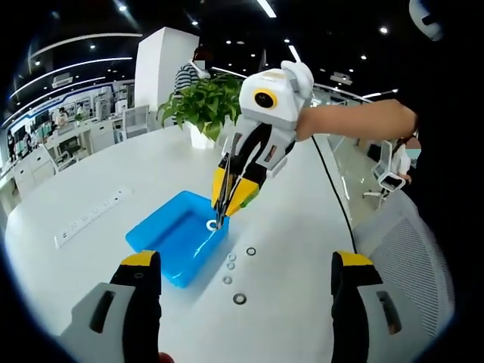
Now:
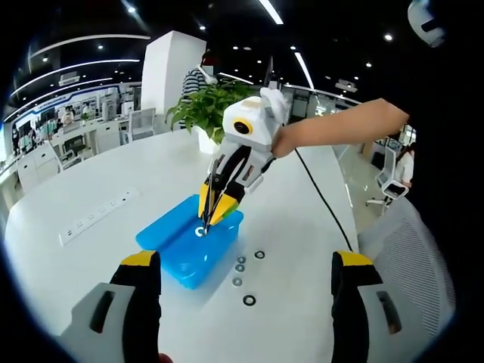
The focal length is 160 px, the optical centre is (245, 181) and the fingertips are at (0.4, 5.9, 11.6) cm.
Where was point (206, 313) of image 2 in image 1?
[198, 312]
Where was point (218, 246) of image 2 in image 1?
[209, 243]
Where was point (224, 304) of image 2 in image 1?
[215, 303]
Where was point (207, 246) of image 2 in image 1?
[197, 244]
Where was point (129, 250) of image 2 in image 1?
[123, 251]
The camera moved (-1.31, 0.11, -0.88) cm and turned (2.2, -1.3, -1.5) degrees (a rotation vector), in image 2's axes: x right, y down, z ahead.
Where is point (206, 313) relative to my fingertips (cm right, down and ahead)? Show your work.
Same point in image 1: (198, 312)
Lens distortion: too large to triangulate
Estimated depth ≈ 16.1 cm
Right of the camera ≈ -5.5 cm
Down from the camera ≈ 18.3 cm
Offset = (right, down, depth) - fingertips = (-5.5, 18.3, 16.1) - (0.4, 5.9, 11.6) = (-5.9, 12.4, 4.5) cm
Would the fingertips close on that exact spot? no
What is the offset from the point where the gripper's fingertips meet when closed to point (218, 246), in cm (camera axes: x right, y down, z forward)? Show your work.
Same point in image 1: (209, 243)
Lens distortion: small
Corrected for the turn = (209, 243) rotated by (-2.2, 1.3, 1.5) degrees = (211, 249)
Parallax in x = 211 - 218 = -7 px, too small to triangulate
Estimated depth ≈ 23.1 cm
Right of the camera ≈ -4.1 cm
Down from the camera ≈ 9.9 cm
Offset = (right, down, depth) - fingertips = (-4.1, 9.9, 23.1) - (0.4, 5.9, 11.6) = (-4.5, 4.0, 11.5) cm
Would the fingertips close on that exact spot? no
